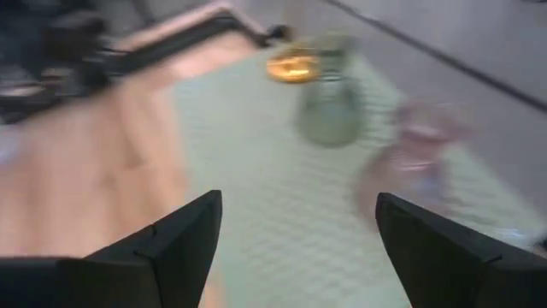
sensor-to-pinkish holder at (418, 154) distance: 41 centimetres
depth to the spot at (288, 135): 48 centimetres
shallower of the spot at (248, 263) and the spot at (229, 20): the spot at (248, 263)
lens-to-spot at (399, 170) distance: 41 centimetres
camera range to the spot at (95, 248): 40 centimetres
